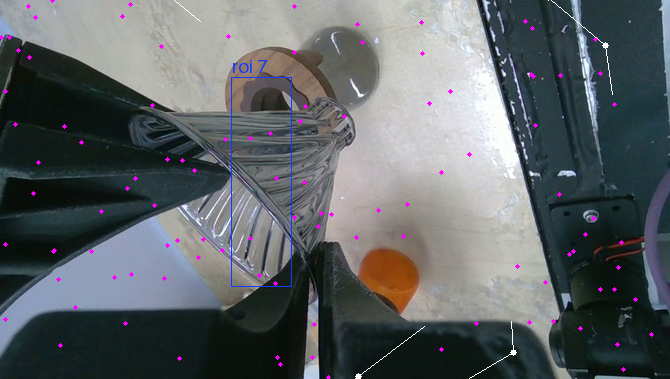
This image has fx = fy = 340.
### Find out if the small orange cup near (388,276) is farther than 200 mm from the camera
Yep

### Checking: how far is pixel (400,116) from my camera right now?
377 mm

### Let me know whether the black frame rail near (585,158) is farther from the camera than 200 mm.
Yep

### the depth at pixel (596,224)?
343 mm

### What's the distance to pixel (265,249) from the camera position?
185 mm

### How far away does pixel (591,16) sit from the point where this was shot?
261 mm

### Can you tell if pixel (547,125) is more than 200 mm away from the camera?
Yep

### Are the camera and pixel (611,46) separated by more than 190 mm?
Yep

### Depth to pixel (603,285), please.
332 mm

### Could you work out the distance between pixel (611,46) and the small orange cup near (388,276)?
335 mm

